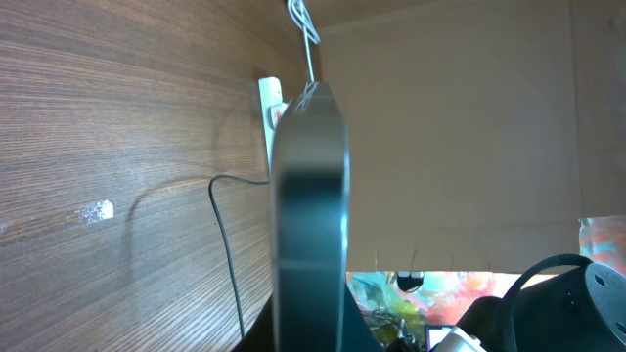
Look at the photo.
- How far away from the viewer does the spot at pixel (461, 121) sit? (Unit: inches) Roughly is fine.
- About 35 inches
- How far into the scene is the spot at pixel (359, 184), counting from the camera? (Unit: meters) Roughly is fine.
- About 0.99 meters
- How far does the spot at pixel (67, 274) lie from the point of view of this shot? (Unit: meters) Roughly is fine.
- About 0.27 meters
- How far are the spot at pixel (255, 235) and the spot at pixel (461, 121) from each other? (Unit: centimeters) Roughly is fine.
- About 65 centimeters
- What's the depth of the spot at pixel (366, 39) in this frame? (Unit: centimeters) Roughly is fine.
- About 93 centimeters
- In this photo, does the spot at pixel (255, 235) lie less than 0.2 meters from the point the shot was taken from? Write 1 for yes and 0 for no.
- 0
